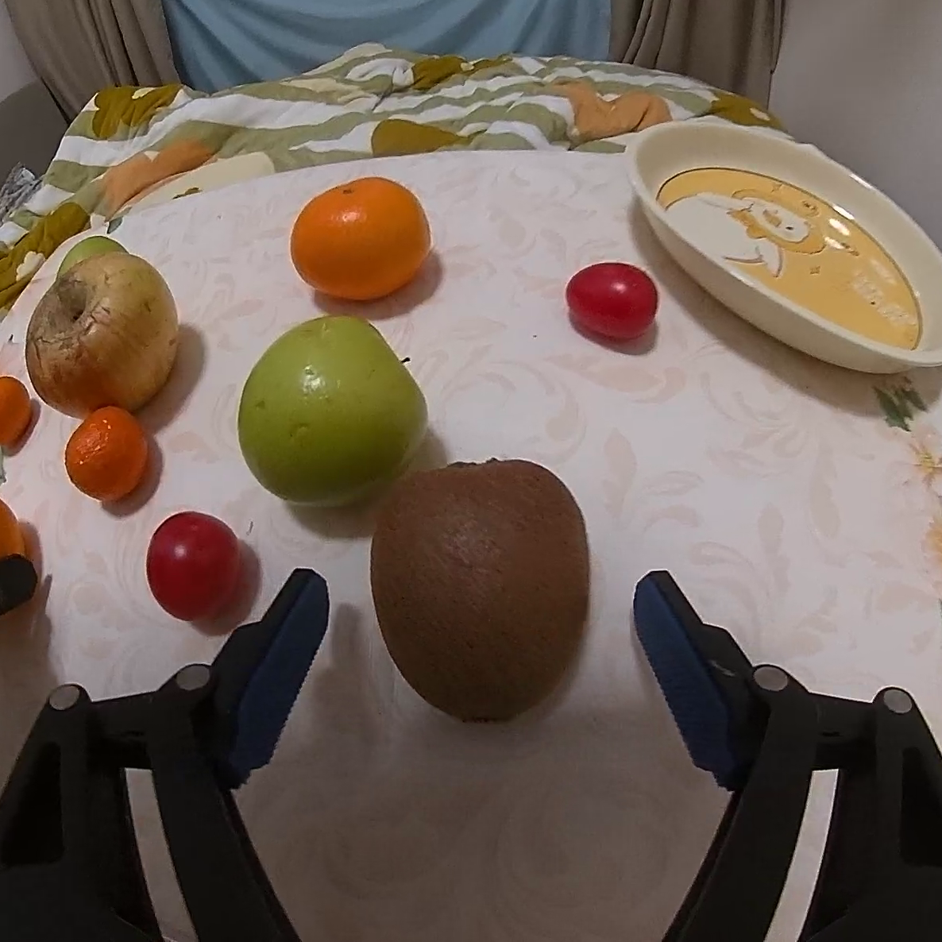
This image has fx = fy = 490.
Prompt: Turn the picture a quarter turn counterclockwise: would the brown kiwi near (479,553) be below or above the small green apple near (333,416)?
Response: Above

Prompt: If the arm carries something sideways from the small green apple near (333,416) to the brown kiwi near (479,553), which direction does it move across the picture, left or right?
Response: Right

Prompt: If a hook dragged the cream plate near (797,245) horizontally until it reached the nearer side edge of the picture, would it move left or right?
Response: Right

